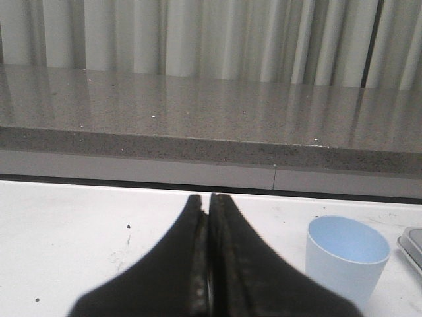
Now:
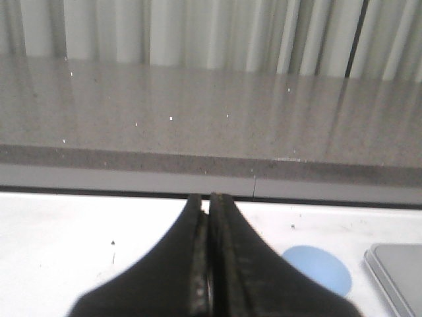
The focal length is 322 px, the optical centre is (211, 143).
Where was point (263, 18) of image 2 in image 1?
[277, 29]
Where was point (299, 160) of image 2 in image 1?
[321, 146]
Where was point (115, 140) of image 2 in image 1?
[132, 128]
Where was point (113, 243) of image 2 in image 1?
[128, 226]
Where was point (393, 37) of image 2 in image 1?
[408, 47]
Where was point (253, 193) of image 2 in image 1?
[273, 184]
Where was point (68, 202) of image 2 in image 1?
[83, 189]
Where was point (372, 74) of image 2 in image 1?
[389, 84]
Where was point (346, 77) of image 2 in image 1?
[362, 87]
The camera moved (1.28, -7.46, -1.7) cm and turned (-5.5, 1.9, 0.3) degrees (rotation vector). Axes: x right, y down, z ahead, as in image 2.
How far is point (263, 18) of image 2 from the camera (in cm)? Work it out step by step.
Match in image 1: (277, 29)
Lens distortion: small
With the camera's turn undone = (277, 29) rotated by (5.5, -1.9, -0.3) degrees = (268, -7)
Parallax in y = -7 - 18 = -25 px
Pixels from centre = -7 - 143 = -150 px
Depth = (focal length * move down - pixels from centre * move ahead) / parallax = (322 * (-7.46) - (-150) * (-1.7)) / (-25) = (-2402.12 - 255) / (-25) = -2657.12 / (-25) = 106.3 cm
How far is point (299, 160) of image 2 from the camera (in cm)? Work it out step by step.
Match in image 1: (321, 146)
Lens distortion: small
With the camera's turn undone = (321, 146) rotated by (5.5, -1.9, -0.3) degrees = (310, 115)
Parallax in y = 115 - 160 = -45 px
Pixels from centre = 115 - 143 = -28 px
Depth = (focal length * move down - pixels from centre * move ahead) / parallax = (322 * (-7.46) - (-28) * (-1.7)) / (-45) = (-2402.12 - 47.6) / (-45) = -2449.72 / (-45) = 54.4 cm
